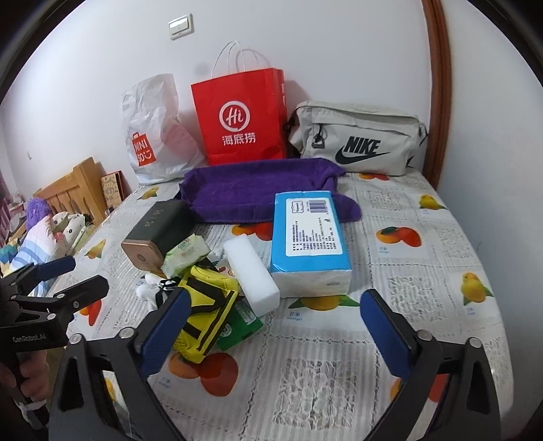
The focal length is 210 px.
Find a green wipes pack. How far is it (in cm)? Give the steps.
Pixel: (186, 253)
Endpoints: (176, 245), (190, 266)
Span in the image = √((190 − 176)² + (266 − 245)²) = 25 px
Actual span ≈ 2.8 cm
Depth = focal length × actual span / span in the image = 210 × 2.8 / 25 = 23.5 cm
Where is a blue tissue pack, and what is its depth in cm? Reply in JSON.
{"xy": [311, 241], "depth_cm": 24.2}
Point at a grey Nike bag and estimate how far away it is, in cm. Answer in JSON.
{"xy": [356, 139], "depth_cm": 44.3}
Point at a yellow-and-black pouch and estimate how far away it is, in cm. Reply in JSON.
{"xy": [207, 311], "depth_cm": 20.2}
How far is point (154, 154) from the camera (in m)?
0.48
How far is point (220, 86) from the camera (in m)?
0.42
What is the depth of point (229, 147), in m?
0.54
